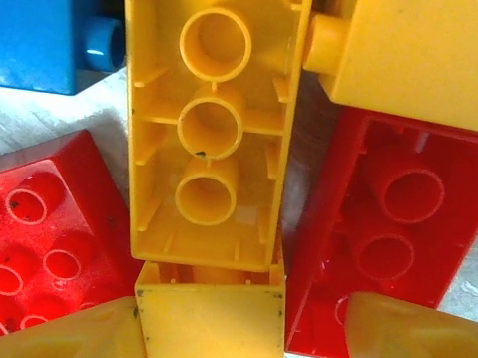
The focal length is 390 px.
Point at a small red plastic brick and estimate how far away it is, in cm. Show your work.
Location: (408, 188)
Edge pixels: (305, 211), (457, 267)
Apparent size = √((457 − 305)² + (267 − 211)²) = 162 px
True size ≈ 3.6 cm
Depth = focal length × true size ÷ apparent size = 390 × 3.6 ÷ 162 = 8.7 cm
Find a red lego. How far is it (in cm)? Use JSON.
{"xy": [27, 244], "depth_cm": 9.3}
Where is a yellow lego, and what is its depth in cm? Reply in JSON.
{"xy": [439, 29], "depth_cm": 5.8}
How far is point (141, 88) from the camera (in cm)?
7.2
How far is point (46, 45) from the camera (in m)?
0.061
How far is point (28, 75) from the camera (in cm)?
6.3
